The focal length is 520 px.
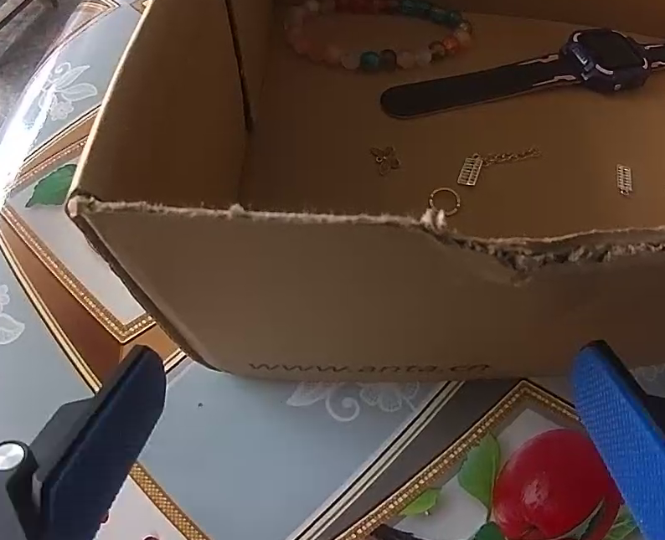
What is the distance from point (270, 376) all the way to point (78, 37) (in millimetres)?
237

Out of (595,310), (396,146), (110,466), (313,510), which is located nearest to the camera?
(110,466)

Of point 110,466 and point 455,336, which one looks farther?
point 455,336

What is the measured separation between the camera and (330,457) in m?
0.17

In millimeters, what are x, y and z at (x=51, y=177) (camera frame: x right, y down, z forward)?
(-135, -40, 216)

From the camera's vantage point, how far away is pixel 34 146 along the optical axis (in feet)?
0.74

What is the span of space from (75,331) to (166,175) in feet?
0.33

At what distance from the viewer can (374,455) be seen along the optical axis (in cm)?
16.9

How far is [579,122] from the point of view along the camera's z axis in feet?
0.76

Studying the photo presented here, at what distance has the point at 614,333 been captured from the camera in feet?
0.42

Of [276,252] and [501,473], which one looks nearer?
[276,252]

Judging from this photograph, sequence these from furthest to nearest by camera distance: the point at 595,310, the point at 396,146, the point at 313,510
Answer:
the point at 396,146
the point at 313,510
the point at 595,310

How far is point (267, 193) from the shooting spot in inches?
8.40

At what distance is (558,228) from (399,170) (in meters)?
0.07

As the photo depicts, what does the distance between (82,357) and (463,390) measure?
14.4 centimetres

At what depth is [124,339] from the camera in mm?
186

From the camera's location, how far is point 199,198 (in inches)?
6.03

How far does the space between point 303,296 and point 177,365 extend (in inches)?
3.89

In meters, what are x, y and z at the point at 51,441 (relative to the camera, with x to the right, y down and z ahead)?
(-0.049, 0.031, 0.076)

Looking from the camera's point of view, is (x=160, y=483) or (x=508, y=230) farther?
(x=508, y=230)

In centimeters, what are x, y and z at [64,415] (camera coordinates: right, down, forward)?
(-4.9, 2.8, 8.3)

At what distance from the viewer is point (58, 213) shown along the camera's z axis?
8.20 inches

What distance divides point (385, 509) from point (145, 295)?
0.11 metres
